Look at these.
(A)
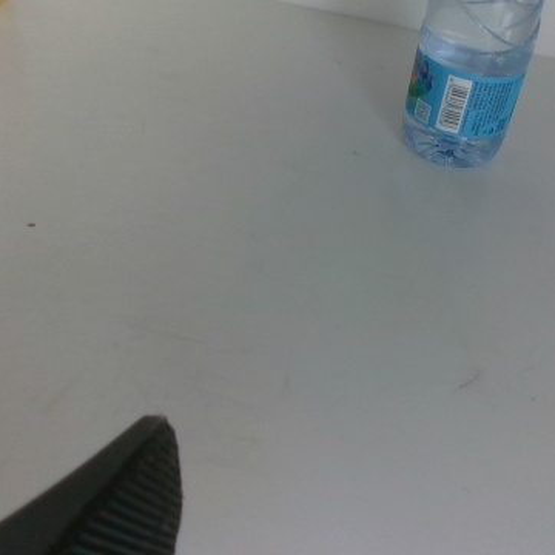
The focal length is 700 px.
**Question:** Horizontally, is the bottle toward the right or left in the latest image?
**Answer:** right

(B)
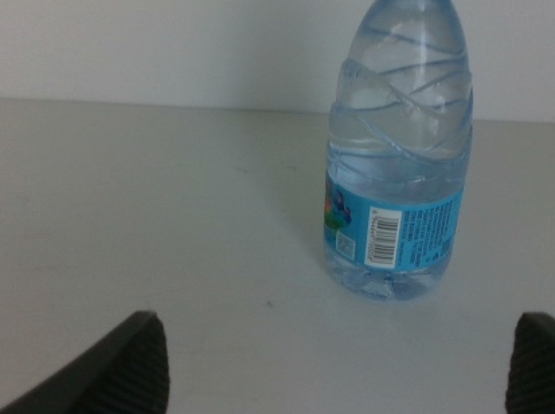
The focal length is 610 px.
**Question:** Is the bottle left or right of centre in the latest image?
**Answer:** right

